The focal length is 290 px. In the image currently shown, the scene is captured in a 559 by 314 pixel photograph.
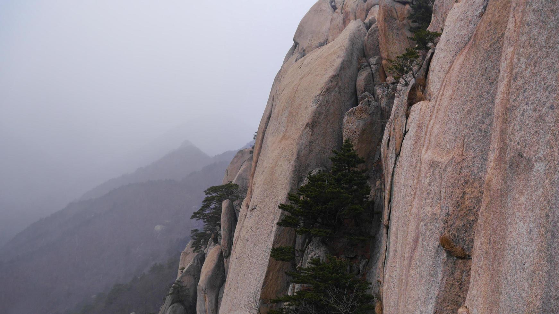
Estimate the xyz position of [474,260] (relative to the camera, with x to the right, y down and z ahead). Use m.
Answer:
(3.71, 1.98, 5.48)

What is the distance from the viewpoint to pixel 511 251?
4.55 metres

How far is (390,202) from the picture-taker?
34.7 ft

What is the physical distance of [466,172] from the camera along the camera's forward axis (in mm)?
6414

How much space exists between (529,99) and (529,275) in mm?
2758

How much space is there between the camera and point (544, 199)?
13.6 feet

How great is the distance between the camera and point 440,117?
770 centimetres

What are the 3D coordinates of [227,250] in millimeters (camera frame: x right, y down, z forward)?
(-4013, 7243, 22266)

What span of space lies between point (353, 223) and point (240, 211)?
29.7 feet

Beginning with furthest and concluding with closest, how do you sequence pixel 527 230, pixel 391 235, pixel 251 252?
1. pixel 251 252
2. pixel 391 235
3. pixel 527 230

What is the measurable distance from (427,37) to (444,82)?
6.67m

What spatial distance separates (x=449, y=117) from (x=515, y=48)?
2284 millimetres

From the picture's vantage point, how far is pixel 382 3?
18.6 m

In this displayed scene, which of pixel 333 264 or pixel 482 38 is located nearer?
pixel 482 38

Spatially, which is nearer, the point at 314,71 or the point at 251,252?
the point at 251,252

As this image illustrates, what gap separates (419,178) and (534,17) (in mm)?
4372

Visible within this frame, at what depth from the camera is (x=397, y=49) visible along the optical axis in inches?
700

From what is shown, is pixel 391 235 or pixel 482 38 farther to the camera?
pixel 391 235

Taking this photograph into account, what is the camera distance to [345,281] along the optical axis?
1053 centimetres

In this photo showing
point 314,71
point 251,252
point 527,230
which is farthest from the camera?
point 314,71

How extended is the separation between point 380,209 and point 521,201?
827 cm

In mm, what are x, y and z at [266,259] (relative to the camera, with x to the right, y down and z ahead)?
(-632, 4986, 13984)

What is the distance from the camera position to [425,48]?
1398 centimetres
